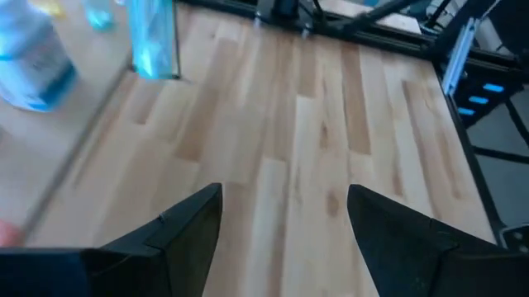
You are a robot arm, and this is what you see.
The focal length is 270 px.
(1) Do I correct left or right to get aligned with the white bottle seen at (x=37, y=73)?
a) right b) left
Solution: b)
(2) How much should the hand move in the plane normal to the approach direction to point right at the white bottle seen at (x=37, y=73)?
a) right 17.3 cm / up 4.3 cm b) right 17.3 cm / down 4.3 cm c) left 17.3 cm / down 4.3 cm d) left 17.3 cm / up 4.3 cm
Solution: d)
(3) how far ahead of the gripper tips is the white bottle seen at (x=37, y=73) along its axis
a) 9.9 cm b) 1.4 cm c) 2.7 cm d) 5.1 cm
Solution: a)
